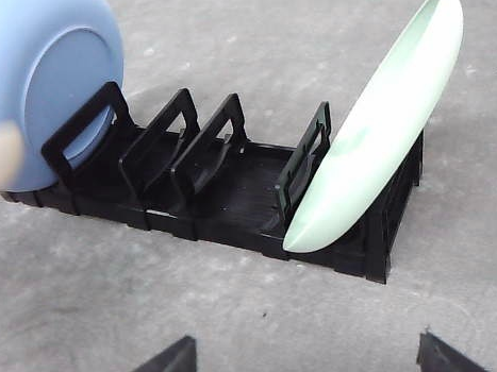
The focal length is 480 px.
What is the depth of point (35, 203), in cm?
47.4
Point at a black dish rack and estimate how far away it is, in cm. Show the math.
Position in the image: (192, 184)
Opposite edges: (199, 238), (230, 94)
Span in the image = √((230 - 199)² + (238 - 94)²) = 147 px
Physical span ≈ 12.6 cm
Distance = focal length · physical span / span in the image = 480 · 12.6 / 147 = 41.1 cm
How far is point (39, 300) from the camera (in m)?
0.397
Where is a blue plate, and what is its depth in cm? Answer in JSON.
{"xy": [39, 45], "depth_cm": 36.2}
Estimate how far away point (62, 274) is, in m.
0.411
